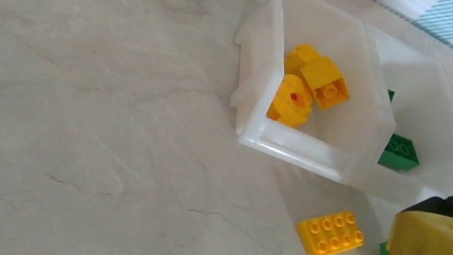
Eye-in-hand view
- Say whether the arm needs to shift left or right to align with the yellow lego at (332, 234).
- The side of the gripper that the yellow lego at (332, 234) is on is the right.
- How far left/right must the TCP travel to sit in line with the green lego at (400, 157) (m)? No need to be exact.
- The left-right offset of the green lego at (400, 157) with respect to the end effector is 0.24 meters right.
- In the direction the fingers point, how far is the green lego at (400, 157) ahead of the jaws (m)? No need to be exact.
- For the fingertips to be even with the green lego at (400, 157), the arm must advance 0.29 meters.
